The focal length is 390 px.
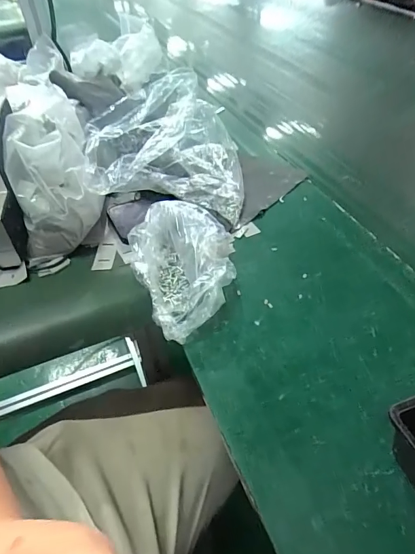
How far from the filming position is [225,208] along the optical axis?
547 mm

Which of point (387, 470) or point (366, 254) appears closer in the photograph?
point (387, 470)

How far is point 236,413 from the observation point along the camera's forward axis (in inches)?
14.37

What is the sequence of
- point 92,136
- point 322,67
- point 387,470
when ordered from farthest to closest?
point 322,67 > point 92,136 > point 387,470

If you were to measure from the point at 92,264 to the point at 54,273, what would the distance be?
0.157 ft

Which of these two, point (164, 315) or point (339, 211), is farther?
point (339, 211)

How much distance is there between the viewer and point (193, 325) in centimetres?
40.9

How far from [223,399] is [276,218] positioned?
0.279 metres

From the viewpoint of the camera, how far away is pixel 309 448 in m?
0.346

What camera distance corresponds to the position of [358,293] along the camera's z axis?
0.458m

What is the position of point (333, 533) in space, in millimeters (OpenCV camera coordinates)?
(91, 189, 302)

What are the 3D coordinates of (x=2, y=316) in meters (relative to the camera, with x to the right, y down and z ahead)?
(-0.239, 0.046, 0.445)

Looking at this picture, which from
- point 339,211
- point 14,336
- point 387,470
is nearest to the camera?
point 387,470

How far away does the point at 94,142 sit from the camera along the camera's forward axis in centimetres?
48.1

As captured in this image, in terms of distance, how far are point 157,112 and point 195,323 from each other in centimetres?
31.7

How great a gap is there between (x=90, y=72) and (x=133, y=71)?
0.345 ft

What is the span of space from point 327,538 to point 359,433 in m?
0.088

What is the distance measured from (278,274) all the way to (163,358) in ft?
0.873

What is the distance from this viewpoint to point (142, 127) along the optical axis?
21.71 inches

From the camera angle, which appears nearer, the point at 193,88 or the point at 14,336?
the point at 14,336

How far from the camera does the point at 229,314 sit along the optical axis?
0.439 metres

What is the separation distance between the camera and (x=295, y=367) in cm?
39.6

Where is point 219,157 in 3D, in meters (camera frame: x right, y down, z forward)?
(0.018, -0.193, 0.634)
